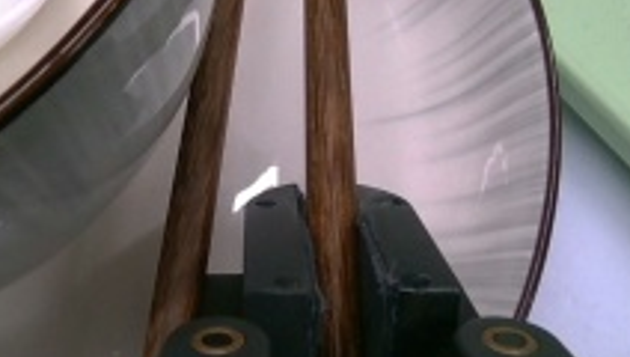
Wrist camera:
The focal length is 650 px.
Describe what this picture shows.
A black gripper is closed around one of two brown wooden sticks, above a glossy grey-white dish with a dark rim, with another rimmed dish at the upper left.
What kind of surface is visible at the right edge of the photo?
A plain pale bluish surface, with something light green above it
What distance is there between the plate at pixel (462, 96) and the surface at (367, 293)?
Approx. 5 cm.
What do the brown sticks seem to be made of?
Dark brown wood
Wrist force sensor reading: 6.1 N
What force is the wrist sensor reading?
The wrist force sensor reads 6.1 N.
